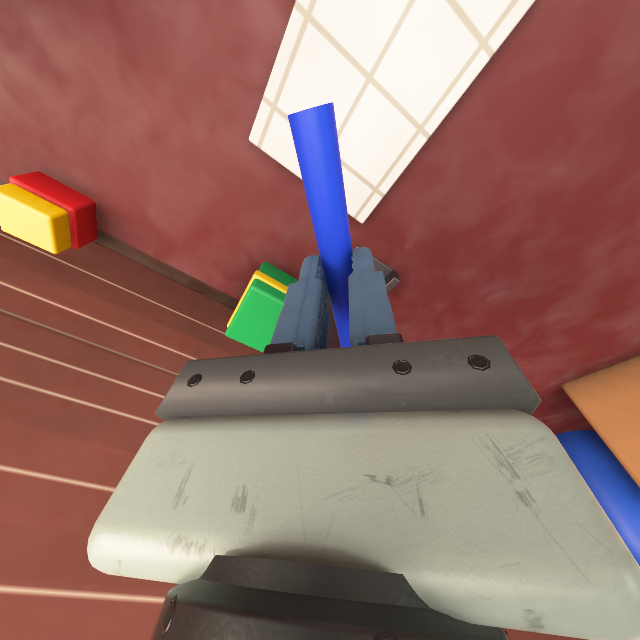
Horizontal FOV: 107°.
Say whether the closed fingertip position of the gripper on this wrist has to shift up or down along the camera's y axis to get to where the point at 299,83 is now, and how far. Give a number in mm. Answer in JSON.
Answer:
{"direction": "up", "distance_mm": 137}

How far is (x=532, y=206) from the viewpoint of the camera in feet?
0.693

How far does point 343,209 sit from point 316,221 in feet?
0.049

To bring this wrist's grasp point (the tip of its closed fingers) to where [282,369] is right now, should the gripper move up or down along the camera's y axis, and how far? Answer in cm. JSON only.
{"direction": "down", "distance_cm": 4.5}

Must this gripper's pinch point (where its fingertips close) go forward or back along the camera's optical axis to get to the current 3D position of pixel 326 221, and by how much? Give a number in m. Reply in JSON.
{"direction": "back", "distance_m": 0.029}

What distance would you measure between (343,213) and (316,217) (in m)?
0.014

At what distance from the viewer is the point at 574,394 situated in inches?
14.01

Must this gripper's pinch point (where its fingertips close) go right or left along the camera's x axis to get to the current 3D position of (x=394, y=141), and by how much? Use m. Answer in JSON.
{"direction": "right", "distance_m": 0.046}

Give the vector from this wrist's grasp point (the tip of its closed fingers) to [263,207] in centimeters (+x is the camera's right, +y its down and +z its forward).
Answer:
(-6.8, -7.9, 8.0)

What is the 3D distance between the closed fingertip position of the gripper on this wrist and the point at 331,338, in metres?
0.097

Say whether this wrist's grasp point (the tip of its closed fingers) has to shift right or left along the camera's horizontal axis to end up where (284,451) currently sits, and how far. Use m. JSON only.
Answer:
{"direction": "left", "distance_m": 0.020}

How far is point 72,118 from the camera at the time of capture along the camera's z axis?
195 mm

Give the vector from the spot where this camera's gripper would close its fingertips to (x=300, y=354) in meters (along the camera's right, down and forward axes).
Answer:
(-0.018, 0.041, -0.079)

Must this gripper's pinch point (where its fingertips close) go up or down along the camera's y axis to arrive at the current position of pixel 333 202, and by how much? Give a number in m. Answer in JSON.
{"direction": "up", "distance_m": 0.027}

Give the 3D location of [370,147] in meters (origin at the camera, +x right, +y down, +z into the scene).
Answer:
(0.040, -0.138, 0.188)

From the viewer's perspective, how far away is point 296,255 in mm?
262

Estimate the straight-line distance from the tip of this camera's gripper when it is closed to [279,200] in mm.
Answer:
123

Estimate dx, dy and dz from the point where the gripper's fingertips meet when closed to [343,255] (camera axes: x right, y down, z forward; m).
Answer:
(0.001, -0.006, -0.016)

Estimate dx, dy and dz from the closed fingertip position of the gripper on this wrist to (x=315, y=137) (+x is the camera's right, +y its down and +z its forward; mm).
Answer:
(-14, -45, -52)

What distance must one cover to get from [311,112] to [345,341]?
5.25 inches
